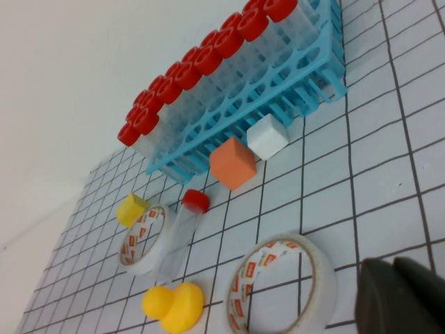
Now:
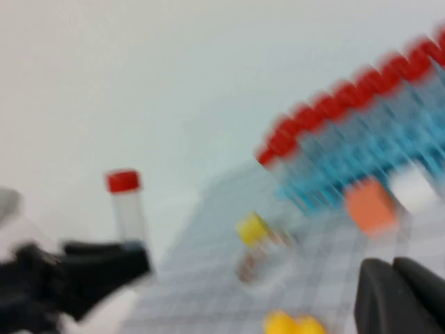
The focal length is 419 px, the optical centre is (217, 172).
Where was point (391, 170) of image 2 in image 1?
[249, 127]
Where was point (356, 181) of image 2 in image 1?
[220, 144]
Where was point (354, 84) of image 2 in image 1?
[204, 49]
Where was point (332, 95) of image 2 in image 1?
[186, 62]
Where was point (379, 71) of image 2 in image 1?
[224, 33]
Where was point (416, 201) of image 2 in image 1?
[271, 154]
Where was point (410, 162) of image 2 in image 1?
[262, 116]
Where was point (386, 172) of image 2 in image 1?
[245, 130]
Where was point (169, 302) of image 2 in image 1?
[55, 300]
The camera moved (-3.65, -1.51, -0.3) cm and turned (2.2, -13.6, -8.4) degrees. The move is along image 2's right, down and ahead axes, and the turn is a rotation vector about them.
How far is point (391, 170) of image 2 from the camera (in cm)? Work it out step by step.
Same point in image 1: (249, 127)
Lens distortion: small
Corrected for the turn = (249, 127) rotated by (-2.2, 13.6, 8.4) degrees = (358, 154)
Shift in x = 358 - 391 = -33 px
Pixels from centre = 358 - 217 = 141 px
Depth = (focal length * move right - pixels from centre * move ahead) / shift = (419 * (-3.65) - 141 * (-0.3)) / (-33) = (-1529.35 - (-42.3)) / (-33) = -1487.05 / (-33) = 45.1 cm
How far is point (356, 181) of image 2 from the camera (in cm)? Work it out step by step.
Same point in image 1: (220, 144)
Lens distortion: small
Corrected for the turn = (220, 144) rotated by (-2.2, 13.6, 8.4) degrees = (324, 168)
Shift in x = 324 - 356 = -32 px
Pixels from centre = 324 - 217 = 107 px
Depth = (focal length * move right - pixels from centre * move ahead) / shift = (419 * (-3.65) - 107 * (-0.3)) / (-32) = (-1529.35 - (-32.1)) / (-32) = -1497.25 / (-32) = 46.8 cm
